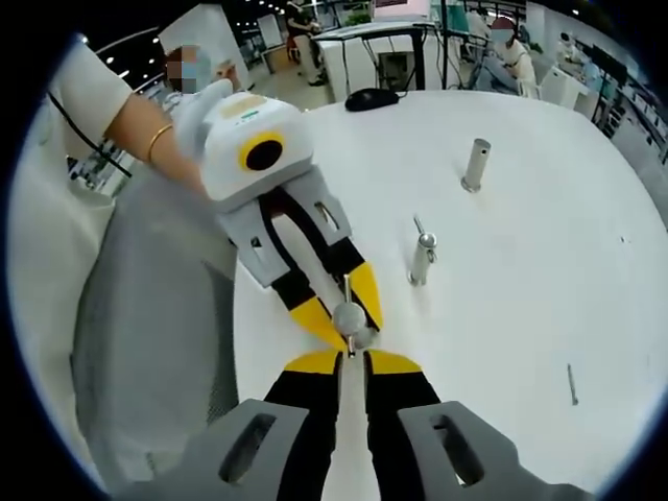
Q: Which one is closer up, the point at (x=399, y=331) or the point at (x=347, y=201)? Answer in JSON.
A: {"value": "point at (x=399, y=331)"}
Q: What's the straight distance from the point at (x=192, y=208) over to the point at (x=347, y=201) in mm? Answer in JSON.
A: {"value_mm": 194}
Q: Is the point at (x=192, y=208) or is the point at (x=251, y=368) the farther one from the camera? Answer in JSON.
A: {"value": "point at (x=192, y=208)"}
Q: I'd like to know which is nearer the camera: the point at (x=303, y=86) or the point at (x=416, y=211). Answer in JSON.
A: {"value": "point at (x=416, y=211)"}
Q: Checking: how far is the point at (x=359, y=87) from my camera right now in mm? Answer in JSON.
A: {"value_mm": 1549}
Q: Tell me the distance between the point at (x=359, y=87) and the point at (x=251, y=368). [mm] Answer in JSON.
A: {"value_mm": 2110}
